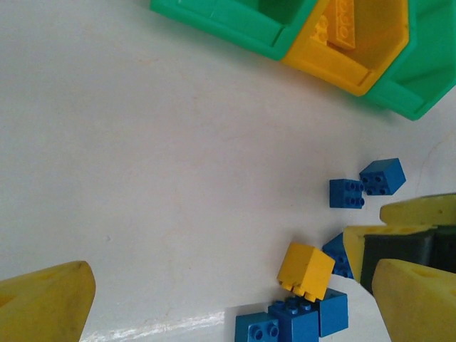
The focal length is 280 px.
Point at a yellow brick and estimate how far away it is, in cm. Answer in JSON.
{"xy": [304, 273], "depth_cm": 24.5}
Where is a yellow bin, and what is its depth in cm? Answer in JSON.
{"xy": [349, 40], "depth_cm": 32.2}
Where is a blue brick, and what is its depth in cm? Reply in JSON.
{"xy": [382, 177], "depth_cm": 32.3}
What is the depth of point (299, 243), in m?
0.285
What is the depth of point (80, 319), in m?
0.088
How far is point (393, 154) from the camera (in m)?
0.392
